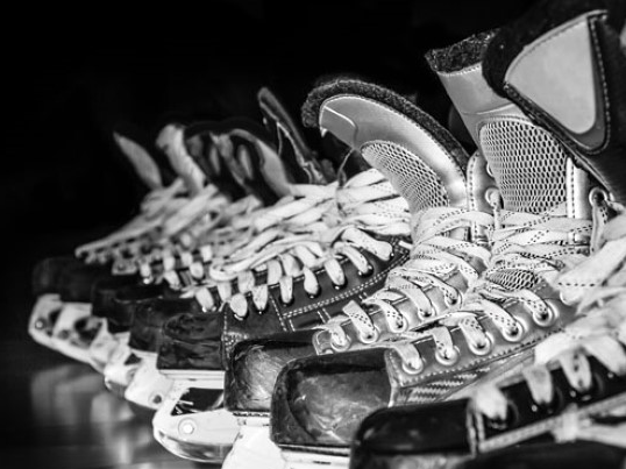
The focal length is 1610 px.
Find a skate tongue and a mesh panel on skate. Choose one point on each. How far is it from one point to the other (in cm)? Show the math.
Skate tongue: at (506, 135), depth ≈ 93.2 cm
Mesh panel on skate: at (525, 165), depth ≈ 92.9 cm
Difference in the image plane ≈ 2.1 cm
Depth difference = 93.2 - 92.9 = 0.3 cm
Total distance = √(difference in the image plane² + depth difference²) = √(2.1² + 0.3²) = 2.1 cm
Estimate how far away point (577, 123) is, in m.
0.79
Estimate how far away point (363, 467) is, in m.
0.74
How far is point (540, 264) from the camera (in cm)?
91.6
